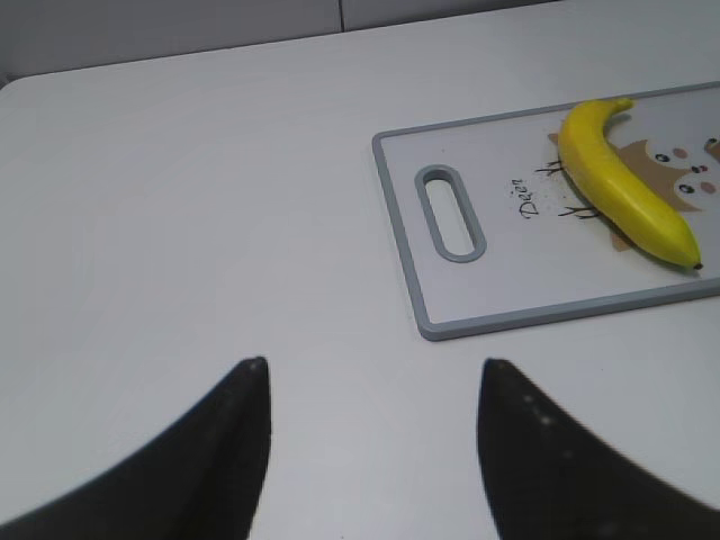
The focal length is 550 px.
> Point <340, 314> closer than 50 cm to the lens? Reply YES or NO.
YES
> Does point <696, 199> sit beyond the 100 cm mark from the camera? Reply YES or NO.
NO
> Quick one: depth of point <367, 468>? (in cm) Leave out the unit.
33.2
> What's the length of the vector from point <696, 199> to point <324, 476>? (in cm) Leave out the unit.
35.8
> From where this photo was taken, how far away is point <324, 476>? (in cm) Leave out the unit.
33.0
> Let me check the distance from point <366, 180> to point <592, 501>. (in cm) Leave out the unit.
43.6
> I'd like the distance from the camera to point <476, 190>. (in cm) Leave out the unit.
46.8
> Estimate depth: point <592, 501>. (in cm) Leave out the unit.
7.0
